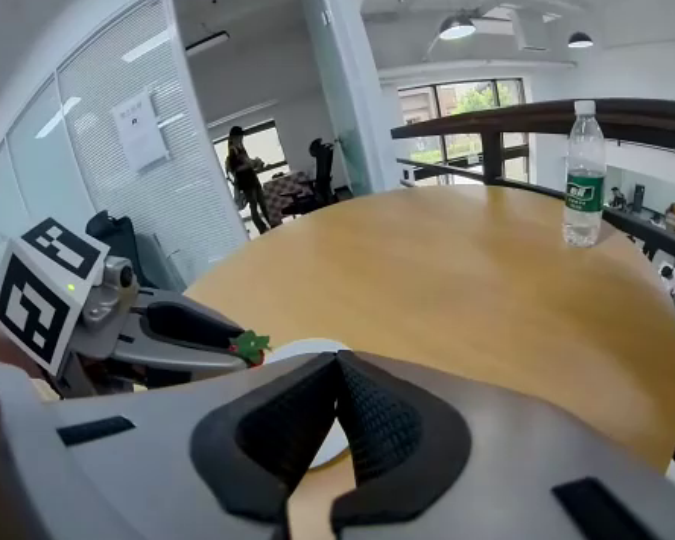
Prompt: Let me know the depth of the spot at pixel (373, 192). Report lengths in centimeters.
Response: 140.2 cm

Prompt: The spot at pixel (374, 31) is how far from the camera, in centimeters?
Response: 271.2 cm

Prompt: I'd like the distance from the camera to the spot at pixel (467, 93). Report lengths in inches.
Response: 152.4 in

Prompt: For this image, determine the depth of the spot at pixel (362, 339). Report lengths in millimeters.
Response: 292 mm

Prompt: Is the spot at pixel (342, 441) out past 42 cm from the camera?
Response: No

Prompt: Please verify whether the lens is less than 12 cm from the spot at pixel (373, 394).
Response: Yes

